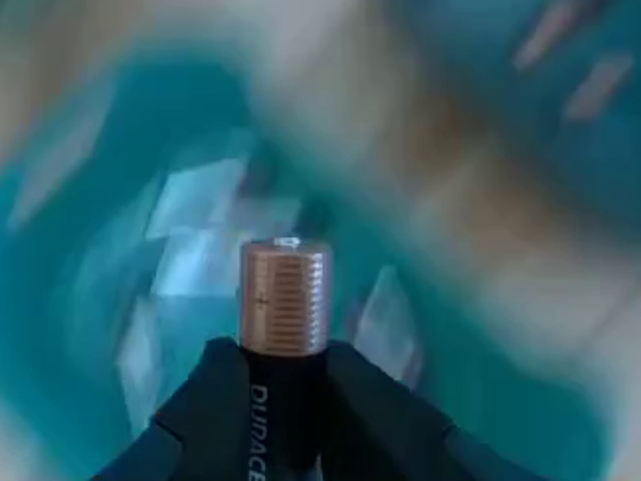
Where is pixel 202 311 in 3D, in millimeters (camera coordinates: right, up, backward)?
(-52, -31, -277)

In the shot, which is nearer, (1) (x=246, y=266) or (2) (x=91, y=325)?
(1) (x=246, y=266)

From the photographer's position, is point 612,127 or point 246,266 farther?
point 612,127

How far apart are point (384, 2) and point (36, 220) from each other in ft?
0.61

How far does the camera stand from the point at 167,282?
276 millimetres

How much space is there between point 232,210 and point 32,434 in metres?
0.13

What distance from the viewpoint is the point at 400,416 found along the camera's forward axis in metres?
0.08

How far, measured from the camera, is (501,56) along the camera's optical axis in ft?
0.96

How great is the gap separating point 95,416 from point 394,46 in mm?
211

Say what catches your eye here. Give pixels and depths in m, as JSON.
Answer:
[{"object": "bin", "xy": [42, 282], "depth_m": 0.273}]

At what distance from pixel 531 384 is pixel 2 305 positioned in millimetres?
233

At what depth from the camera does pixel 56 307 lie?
272 mm

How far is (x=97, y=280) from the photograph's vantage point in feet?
0.90

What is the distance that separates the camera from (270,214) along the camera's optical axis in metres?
0.28

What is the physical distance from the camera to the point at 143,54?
28.9 centimetres

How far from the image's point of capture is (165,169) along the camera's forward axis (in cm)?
28.3

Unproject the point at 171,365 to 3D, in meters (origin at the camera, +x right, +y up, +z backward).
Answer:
(-0.066, -0.055, -0.273)
